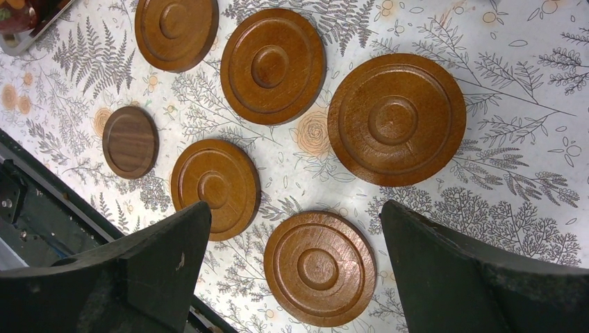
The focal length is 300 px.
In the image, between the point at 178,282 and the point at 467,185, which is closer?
the point at 178,282

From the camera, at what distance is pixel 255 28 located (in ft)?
0.948

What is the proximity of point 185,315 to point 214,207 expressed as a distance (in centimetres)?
21.3

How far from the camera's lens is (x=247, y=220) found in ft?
0.999

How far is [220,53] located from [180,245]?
25.8 cm

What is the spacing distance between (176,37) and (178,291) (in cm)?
30.4

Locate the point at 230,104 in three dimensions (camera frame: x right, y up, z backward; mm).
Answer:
(-67, 66, -304)

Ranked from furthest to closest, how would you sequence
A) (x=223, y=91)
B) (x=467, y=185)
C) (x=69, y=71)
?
(x=69, y=71)
(x=223, y=91)
(x=467, y=185)

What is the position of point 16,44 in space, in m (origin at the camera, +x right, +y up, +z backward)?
(-0.407, 0.181, -0.431)

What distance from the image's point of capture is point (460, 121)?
0.754ft

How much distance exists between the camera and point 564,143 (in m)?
0.215

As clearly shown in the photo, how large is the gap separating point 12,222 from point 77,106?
0.756 feet

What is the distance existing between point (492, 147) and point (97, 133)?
1.468 ft

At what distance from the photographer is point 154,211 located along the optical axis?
0.364m

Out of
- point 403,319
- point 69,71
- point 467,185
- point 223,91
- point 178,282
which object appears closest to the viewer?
point 178,282

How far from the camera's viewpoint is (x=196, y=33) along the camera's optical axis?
1.039ft

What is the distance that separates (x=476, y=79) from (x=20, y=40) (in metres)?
0.581

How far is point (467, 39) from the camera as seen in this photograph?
0.766ft

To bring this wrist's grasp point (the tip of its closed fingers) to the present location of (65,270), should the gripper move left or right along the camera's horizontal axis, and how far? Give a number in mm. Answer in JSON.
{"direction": "left", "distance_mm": 49}

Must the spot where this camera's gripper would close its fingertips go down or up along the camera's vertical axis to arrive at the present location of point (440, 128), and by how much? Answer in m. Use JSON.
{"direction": "up", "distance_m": 0.051}

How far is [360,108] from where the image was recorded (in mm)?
257

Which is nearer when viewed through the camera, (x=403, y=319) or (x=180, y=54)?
(x=403, y=319)

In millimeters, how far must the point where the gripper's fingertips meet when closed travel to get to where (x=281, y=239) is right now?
152

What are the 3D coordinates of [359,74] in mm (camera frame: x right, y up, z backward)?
(52, 81, -253)

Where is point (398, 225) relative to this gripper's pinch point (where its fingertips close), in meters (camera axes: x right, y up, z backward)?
(0.043, -0.005, 0.024)

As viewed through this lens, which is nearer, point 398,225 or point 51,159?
point 398,225

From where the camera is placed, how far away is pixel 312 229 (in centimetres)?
28.2
